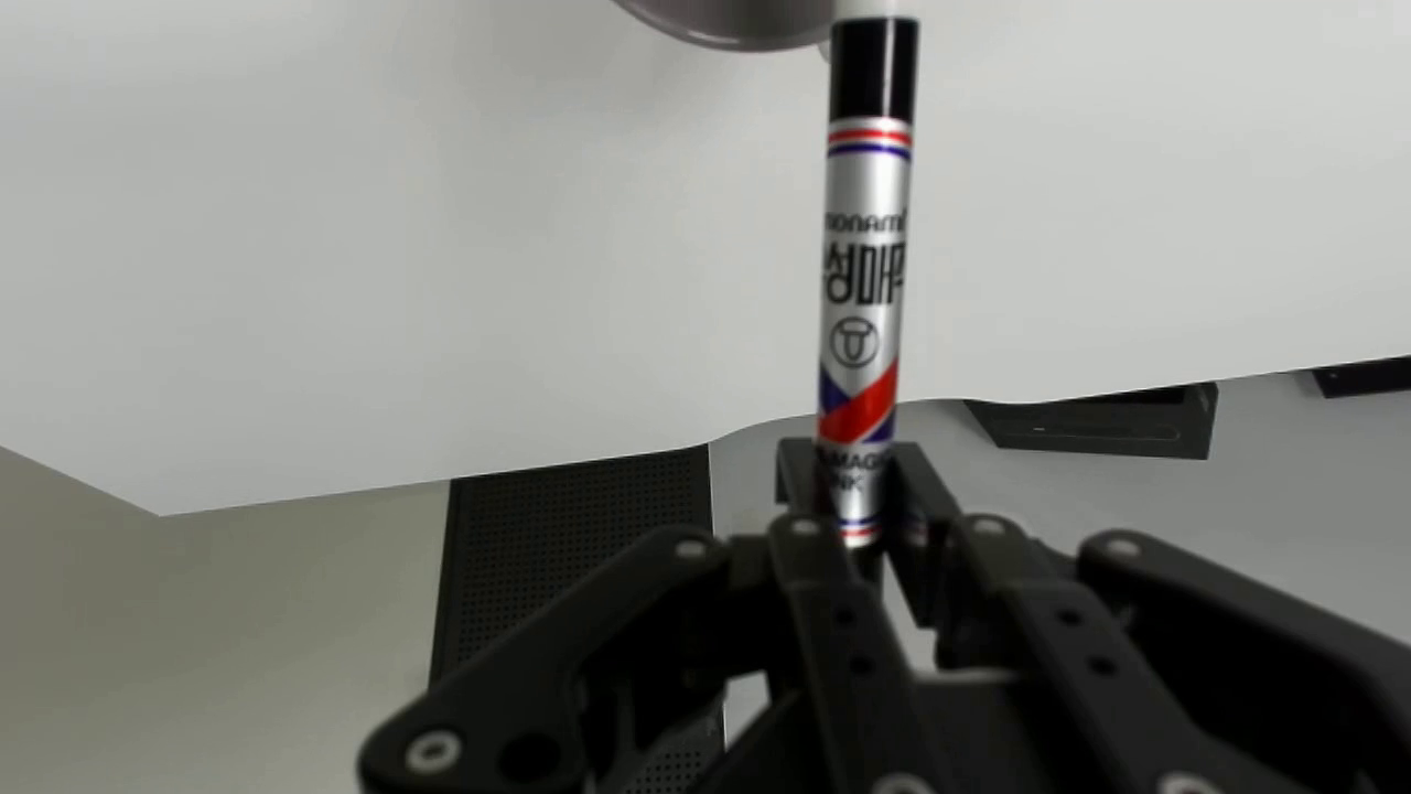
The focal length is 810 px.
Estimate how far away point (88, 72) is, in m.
0.32
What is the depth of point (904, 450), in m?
0.16
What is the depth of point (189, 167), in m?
0.36
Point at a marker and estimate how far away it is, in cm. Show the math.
Location: (854, 274)
Edges: (822, 271), (904, 275)
Size in the image = √((904 − 822)² + (275 − 271)²) = 82 px
Real size ≈ 1.5 cm
Distance = focal length × real size / size in the image = 810 × 1.5 / 82 = 14.8 cm
